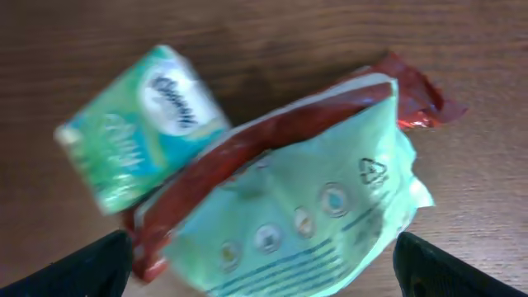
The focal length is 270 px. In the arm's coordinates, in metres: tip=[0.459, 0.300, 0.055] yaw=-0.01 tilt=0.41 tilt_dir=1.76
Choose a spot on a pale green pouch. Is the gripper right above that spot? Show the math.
Pale green pouch: pixel (321, 205)
Going straight down, the gripper lands at: (263, 237)
Offset right in the picture ≈ 0.021 m
Offset up in the picture ≈ 0.013 m
Picture right, in the arm's axes = (cos(yaw), sin(yaw)) = (cos(-0.01), sin(-0.01)) = (1.000, -0.010)
Picture up, in the arm's axes = (-sin(yaw), cos(yaw)) = (0.010, 1.000)
Move = offset right * picture right + offset up * picture up = 0.021 * (1.000, -0.010) + 0.013 * (0.010, 1.000) = (0.021, 0.013) m
New position = tip + move = (0.459, 0.300) + (0.021, 0.013) = (0.480, 0.313) m
Length of the move = sqrt(0.021^2 + 0.013^2) = 0.025 m
Lined up (within 0.02 m)? 0.025 >= 0.02, so no
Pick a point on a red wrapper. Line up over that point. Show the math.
Red wrapper: pixel (239, 153)
Going straight down, the gripper lands at: (263, 237)
Offset right in the picture ≈ -0.012 m
Offset up in the picture ≈ 0.031 m
Picture right, in the arm's axes = (cos(yaw), sin(yaw)) = (cos(-0.01), sin(-0.01)) = (1.000, -0.010)
Picture up, in the arm's axes = (-sin(yaw), cos(yaw)) = (0.010, 1.000)
Move = offset right * picture right + offset up * picture up = -0.012 * (1.000, -0.010) + 0.031 * (0.010, 1.000) = (-0.012, 0.031) m
New position = tip + move = (0.459, 0.300) + (-0.012, 0.031) = (0.447, 0.331) m
Length of the move = sqrt((-0.012)^2 + 0.031^2) = 0.033 m
Lined up before moving (within 0.02 m)? 0.033 >= 0.02, so no
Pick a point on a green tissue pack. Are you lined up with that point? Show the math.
Green tissue pack: pixel (135, 124)
Going straight down, the gripper lands at: (263, 237)
Offset right in the picture ≈ -0.065 m
Offset up in the picture ≈ 0.044 m
Picture right, in the arm's axes = (cos(yaw), sin(yaw)) = (cos(-0.01), sin(-0.01)) = (1.000, -0.010)
Picture up, in the arm's axes = (-sin(yaw), cos(yaw)) = (0.010, 1.000)
Move = offset right * picture right + offset up * picture up = -0.065 * (1.000, -0.010) + 0.044 * (0.010, 1.000) = (-0.065, 0.045) m
New position = tip + move = (0.459, 0.300) + (-0.065, 0.045) = (0.394, 0.345) m
Length of the move = sqrt((-0.065)^2 + 0.045^2) = 0.079 m
Lined up (within 0.02 m)? 0.079 >= 0.02, so no
